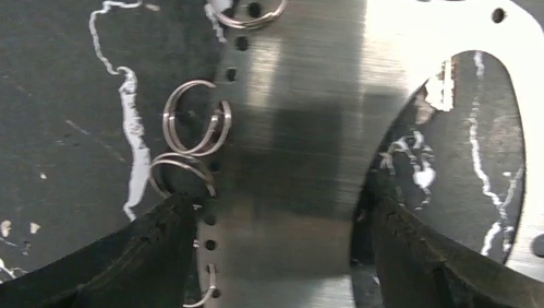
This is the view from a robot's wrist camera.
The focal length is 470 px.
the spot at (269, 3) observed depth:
0.13 meters
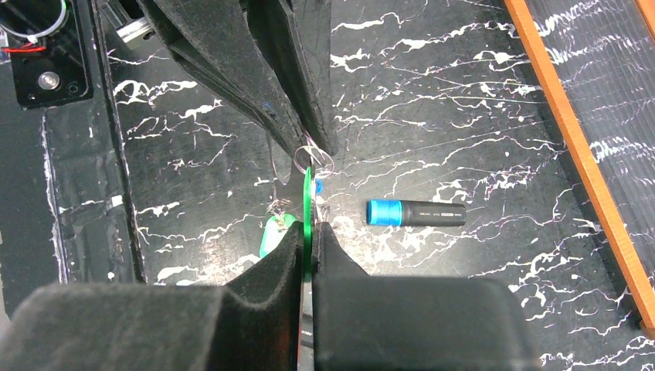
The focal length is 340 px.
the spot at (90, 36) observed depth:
0.36 meters
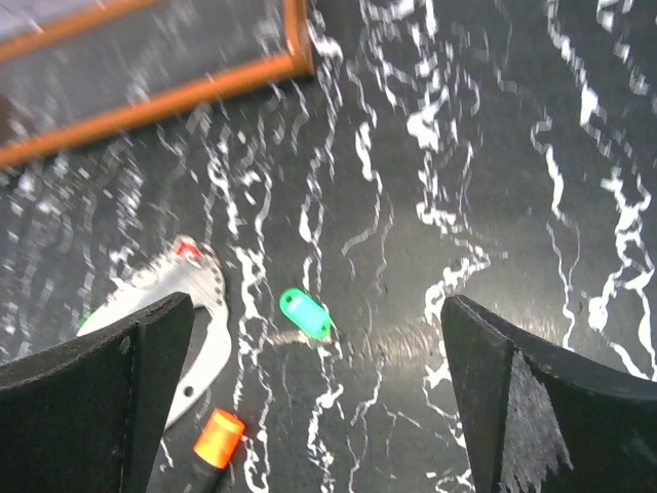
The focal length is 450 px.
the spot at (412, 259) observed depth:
0.34 meters
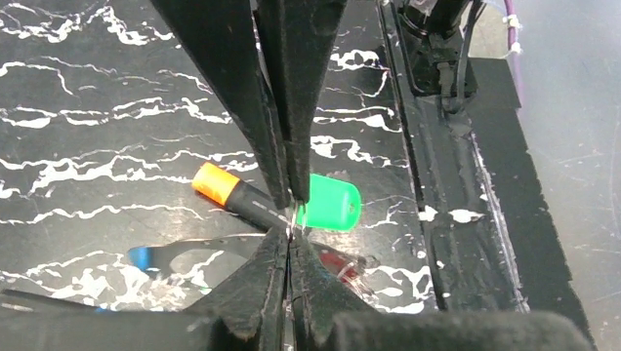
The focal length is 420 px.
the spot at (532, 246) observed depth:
0.38 meters
